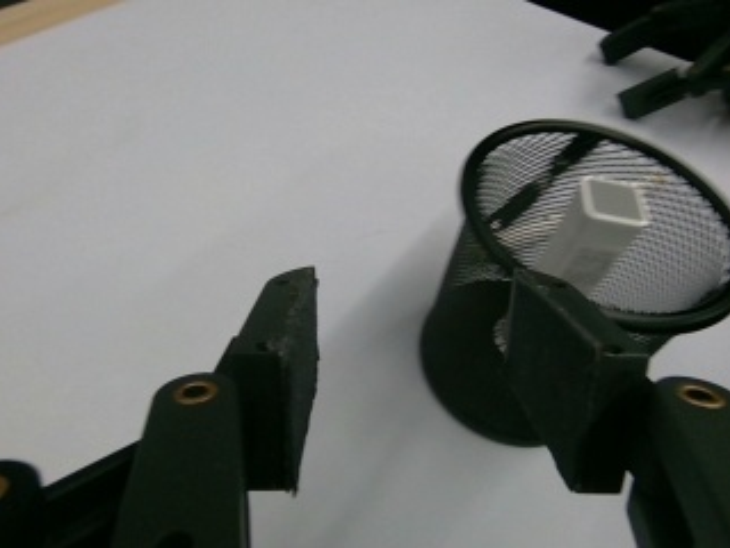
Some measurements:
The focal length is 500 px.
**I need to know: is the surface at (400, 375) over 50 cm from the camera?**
nope

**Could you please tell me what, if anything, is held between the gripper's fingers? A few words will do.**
Nothing is held between them.

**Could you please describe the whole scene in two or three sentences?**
A black wire mesh holder stands on a plain white surface, with a pale, square-ended object inside it. Two dark gripper fingers reach in from the bottom of the picture, and the right one overlaps the view of the holder. More dark mechanical-looking parts are visible in the top right corner.

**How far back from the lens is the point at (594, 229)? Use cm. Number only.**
15.5

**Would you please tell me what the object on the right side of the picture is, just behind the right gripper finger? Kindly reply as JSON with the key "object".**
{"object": "black mesh pen holder"}

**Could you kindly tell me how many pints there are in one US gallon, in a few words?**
Eight US pints.

